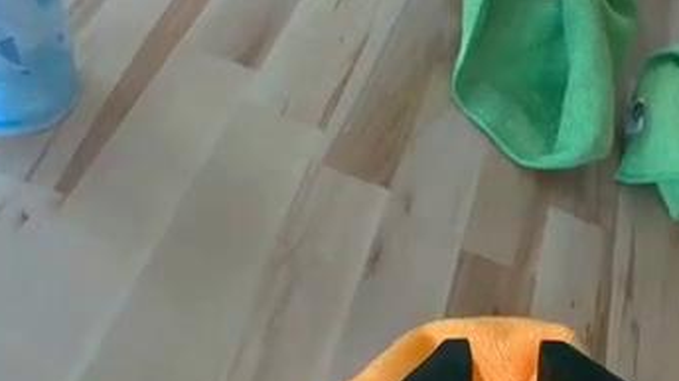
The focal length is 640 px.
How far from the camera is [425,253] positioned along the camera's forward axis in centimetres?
32.2

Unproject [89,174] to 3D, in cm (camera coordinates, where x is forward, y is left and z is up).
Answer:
(31.6, 11.1, 0.6)

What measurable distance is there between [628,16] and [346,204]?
0.821ft

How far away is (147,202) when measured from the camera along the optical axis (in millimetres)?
313

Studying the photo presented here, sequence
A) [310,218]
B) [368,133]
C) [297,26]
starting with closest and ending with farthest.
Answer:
[310,218]
[368,133]
[297,26]

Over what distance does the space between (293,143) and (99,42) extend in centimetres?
11.1

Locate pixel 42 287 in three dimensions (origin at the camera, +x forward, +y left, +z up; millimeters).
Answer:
(282, 119, -41)

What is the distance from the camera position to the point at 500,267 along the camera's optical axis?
1.065ft

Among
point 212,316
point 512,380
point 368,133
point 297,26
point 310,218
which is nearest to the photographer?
point 512,380

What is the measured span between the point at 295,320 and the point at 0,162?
146 millimetres

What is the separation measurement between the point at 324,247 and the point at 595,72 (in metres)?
0.18

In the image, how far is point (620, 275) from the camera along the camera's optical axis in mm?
336

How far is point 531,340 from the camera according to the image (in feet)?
0.82

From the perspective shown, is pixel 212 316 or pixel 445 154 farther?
pixel 445 154

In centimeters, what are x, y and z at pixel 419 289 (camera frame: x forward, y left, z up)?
(31.0, -3.9, -4.8)

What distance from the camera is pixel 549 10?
403 mm

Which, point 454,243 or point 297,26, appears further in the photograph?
point 297,26

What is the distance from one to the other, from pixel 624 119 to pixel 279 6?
0.758 feet

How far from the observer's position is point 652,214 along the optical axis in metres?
0.37

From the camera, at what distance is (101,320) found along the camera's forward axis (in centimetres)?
27.7

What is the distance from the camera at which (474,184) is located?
0.35 meters

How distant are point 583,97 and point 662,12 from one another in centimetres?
20.7
